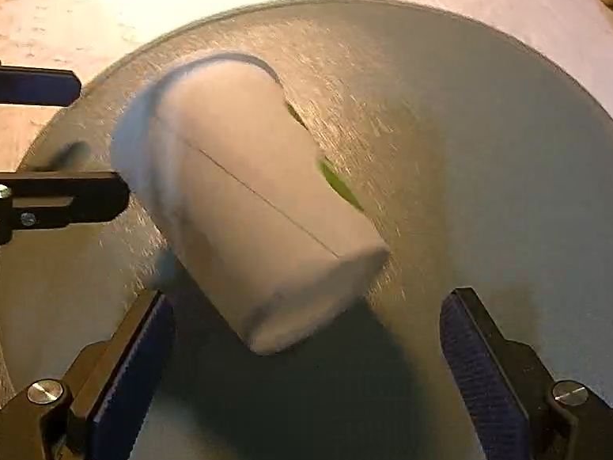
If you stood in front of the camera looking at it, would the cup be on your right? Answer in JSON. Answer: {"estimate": "yes"}
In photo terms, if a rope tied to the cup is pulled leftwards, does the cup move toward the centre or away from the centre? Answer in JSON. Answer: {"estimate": "away from the centre"}
